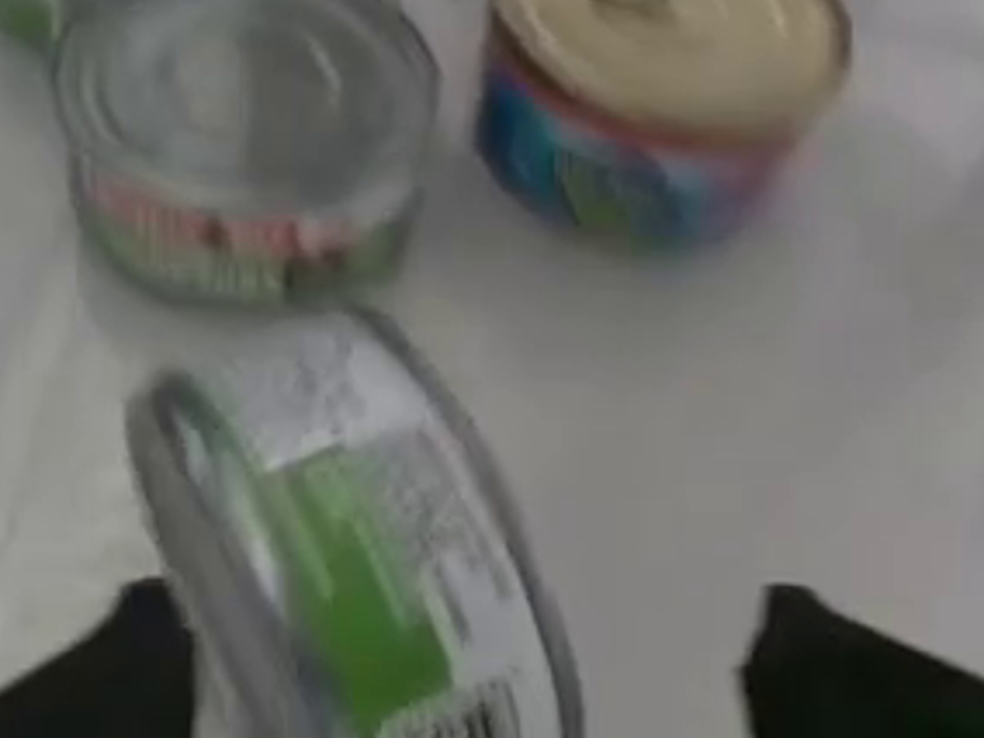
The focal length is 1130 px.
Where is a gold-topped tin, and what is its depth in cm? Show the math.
Location: (666, 60)
Endpoints: (481, 53), (832, 96)
Size in pixels = √((832 − 481)² + (96 − 53)²) = 354 px
Actual size ≈ 7.9 cm
Depth = focal length × actual size ÷ size in pixels = 1130 × 7.9 ÷ 354 = 25.2 cm
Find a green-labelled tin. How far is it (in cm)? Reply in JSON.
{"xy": [362, 646], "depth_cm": 12.7}
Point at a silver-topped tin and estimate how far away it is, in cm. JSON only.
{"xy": [251, 129], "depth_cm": 23.8}
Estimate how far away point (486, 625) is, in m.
0.132
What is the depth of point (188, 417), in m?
0.140
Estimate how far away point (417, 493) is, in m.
0.134
